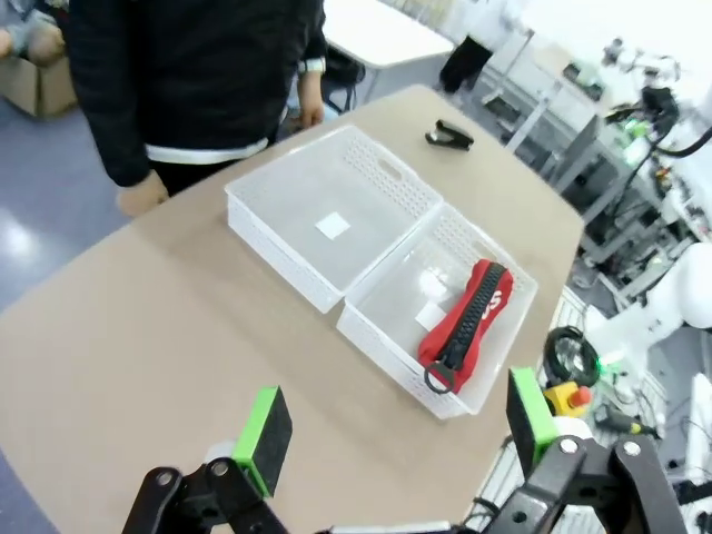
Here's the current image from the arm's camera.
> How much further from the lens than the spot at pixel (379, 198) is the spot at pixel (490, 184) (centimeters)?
17.1 cm
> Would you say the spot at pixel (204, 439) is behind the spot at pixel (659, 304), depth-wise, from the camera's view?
No
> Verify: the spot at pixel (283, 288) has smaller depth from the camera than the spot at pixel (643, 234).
Yes
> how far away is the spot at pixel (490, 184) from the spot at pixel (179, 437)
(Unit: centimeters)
79.5 cm
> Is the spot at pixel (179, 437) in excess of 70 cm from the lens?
No
